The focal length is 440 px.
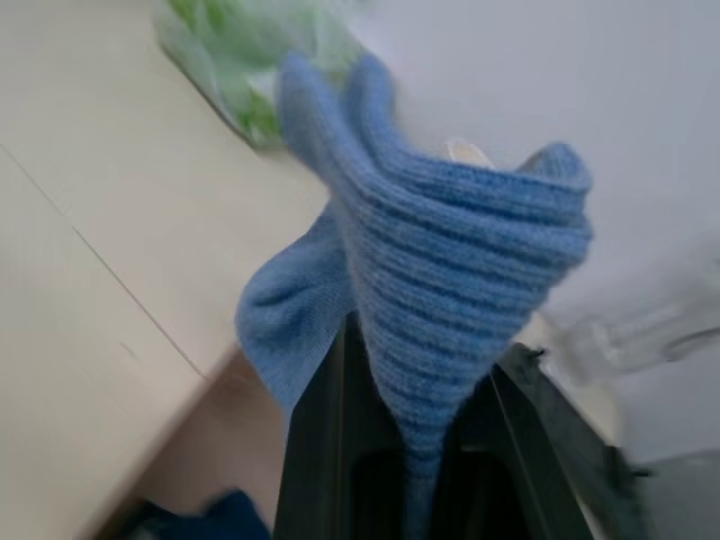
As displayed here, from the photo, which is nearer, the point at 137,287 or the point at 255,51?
the point at 137,287

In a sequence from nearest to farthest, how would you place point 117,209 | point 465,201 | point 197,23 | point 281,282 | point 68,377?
point 465,201, point 281,282, point 68,377, point 117,209, point 197,23

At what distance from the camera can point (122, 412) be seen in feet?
0.758

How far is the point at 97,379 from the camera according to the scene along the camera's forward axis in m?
0.233

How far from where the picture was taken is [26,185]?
26.2 centimetres

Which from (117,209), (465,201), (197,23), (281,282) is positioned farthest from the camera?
(197,23)

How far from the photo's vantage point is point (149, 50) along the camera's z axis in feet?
1.278

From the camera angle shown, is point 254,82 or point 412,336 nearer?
point 412,336

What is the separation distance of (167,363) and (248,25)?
11.95 inches

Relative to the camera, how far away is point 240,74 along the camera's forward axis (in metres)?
0.387

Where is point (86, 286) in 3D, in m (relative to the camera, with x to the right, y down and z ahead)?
(-0.158, 0.009, 0.254)

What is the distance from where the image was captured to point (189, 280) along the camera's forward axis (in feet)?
0.965

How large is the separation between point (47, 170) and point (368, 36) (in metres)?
0.422

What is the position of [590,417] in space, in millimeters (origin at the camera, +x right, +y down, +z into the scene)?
(279, 175, 517)

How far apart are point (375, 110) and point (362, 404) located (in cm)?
4.4

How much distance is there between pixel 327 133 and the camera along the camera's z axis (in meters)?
0.069

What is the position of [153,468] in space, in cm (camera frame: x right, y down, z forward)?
(-10.5, 10.2, 22.5)

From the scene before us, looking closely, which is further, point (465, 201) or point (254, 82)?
point (254, 82)

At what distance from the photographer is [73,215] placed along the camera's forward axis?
27.0cm

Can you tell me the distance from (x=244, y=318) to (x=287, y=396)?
0.082ft

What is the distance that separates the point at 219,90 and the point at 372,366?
0.391m

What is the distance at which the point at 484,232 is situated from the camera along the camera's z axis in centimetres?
5.5

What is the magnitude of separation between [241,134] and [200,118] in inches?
1.49
